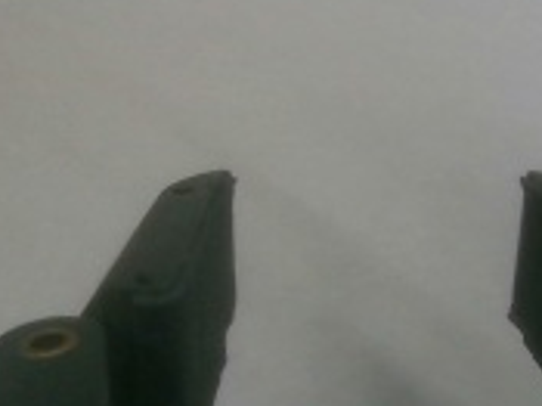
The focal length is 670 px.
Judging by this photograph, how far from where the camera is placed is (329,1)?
205 millimetres

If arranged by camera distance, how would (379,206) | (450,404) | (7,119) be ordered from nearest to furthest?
(450,404), (379,206), (7,119)

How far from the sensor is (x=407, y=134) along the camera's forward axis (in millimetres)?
174

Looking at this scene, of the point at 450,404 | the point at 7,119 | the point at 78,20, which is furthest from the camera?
the point at 78,20

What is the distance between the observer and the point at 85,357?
67mm

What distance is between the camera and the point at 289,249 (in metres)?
0.157

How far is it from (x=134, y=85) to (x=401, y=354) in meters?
0.103

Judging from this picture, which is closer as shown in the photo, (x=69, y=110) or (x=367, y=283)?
(x=367, y=283)

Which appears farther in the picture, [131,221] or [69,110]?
[69,110]

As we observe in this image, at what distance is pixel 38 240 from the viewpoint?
0.531 ft

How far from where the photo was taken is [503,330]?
0.143 metres

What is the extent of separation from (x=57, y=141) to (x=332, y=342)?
0.089m

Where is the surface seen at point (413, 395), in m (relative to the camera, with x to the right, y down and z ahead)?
(0.029, 0.039, 0.137)

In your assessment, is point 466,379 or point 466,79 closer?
point 466,379

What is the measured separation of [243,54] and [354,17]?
0.037 m

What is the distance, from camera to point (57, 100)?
0.612 ft

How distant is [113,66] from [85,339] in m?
0.136

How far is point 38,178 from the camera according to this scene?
0.172 metres

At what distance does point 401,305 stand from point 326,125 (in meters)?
0.054

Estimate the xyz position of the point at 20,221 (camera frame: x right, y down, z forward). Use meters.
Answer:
(-0.060, 0.004, 0.165)

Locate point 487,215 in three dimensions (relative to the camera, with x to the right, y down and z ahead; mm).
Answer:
(52, 3, 159)

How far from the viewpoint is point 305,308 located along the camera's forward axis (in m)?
0.149
